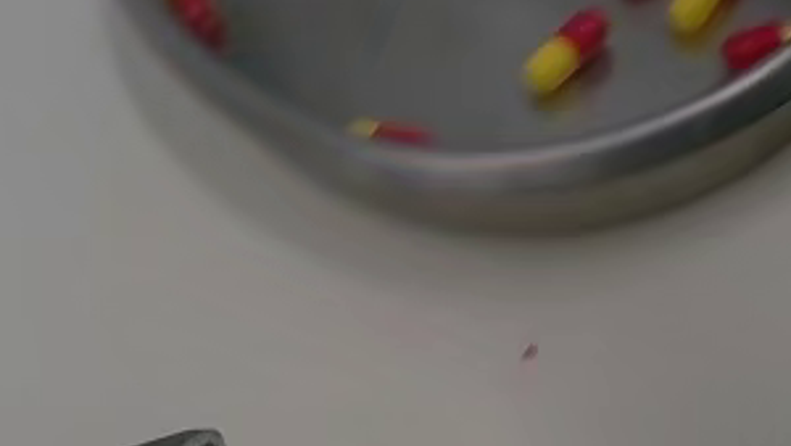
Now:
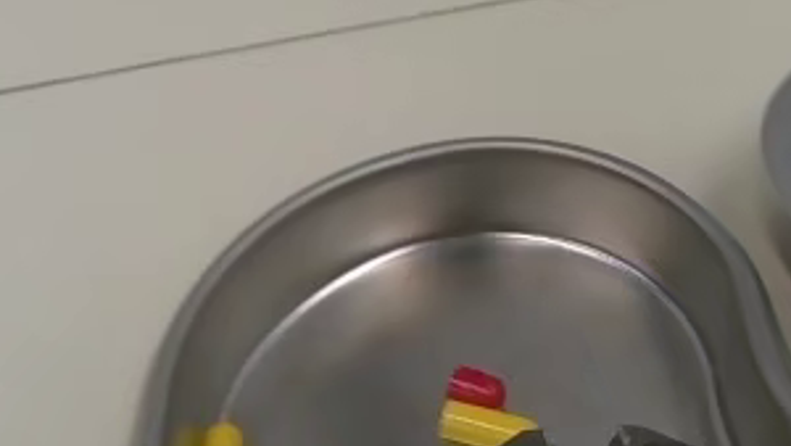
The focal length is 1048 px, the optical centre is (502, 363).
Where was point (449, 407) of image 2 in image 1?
out of view
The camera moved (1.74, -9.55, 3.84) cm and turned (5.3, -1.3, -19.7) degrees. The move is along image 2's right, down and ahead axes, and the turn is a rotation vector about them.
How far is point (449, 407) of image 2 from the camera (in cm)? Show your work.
Match in image 1: out of view, so can't triangulate
Depth ≈ 19.6 cm
